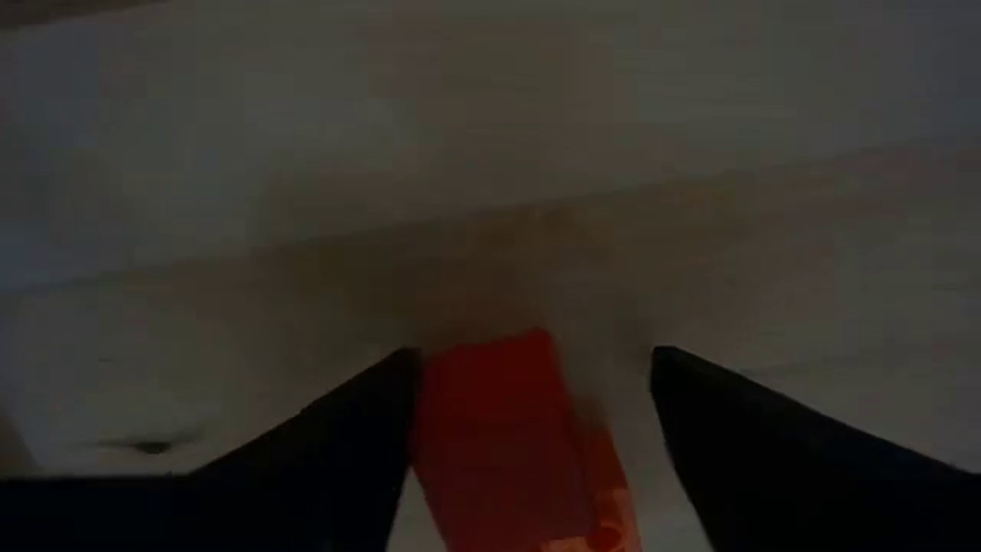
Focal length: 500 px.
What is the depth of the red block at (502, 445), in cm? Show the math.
Actual size ≈ 3.0 cm
Endpoints: (415, 464), (573, 430)
Size in pixels = sqrt((573 - 415)^2 + (464 - 430)^2) = 162 px
Depth = focal length * actual size / size in pixels = 500 * 3.0 / 162 = 9.3 cm
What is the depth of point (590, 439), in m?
0.120
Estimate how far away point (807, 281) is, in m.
0.111
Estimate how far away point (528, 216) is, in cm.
10.4
